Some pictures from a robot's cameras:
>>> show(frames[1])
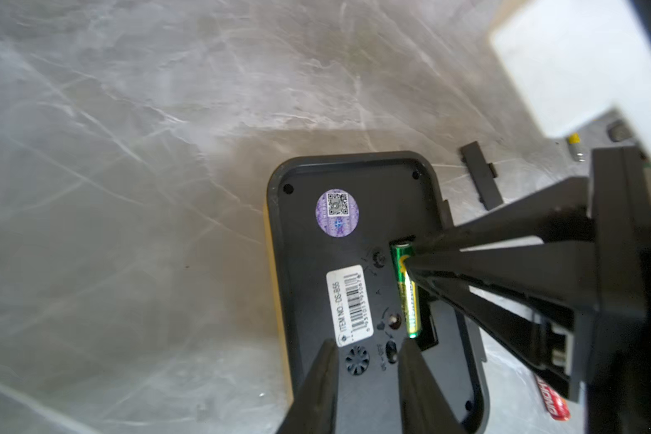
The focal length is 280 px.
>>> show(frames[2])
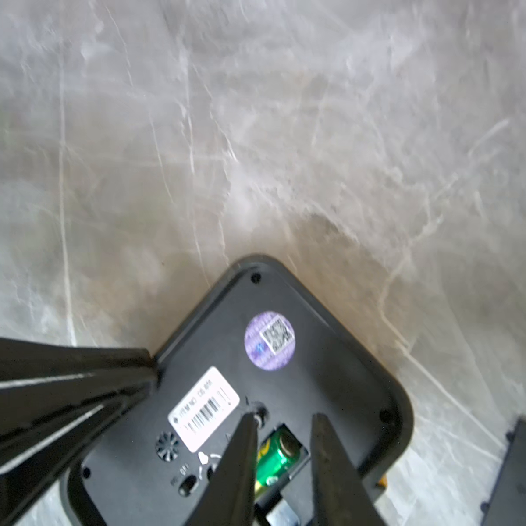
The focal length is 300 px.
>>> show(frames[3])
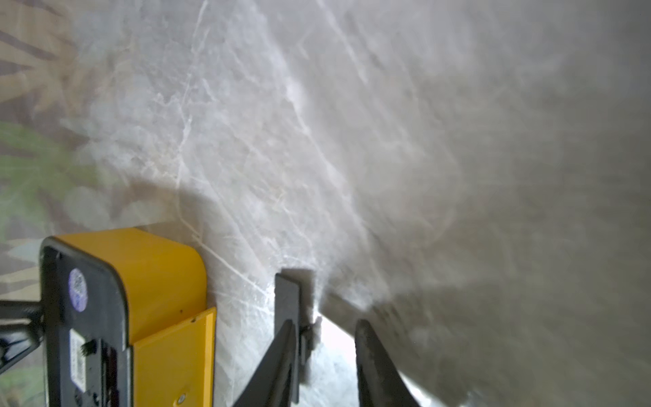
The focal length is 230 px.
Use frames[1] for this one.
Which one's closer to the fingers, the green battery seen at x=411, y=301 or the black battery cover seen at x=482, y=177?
The green battery.
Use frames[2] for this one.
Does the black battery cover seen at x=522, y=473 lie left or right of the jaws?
Right.
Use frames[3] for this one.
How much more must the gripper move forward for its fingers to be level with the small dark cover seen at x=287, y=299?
1.7 centimeters.
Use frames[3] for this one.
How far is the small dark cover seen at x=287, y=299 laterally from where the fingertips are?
1.9 centimeters to the left.
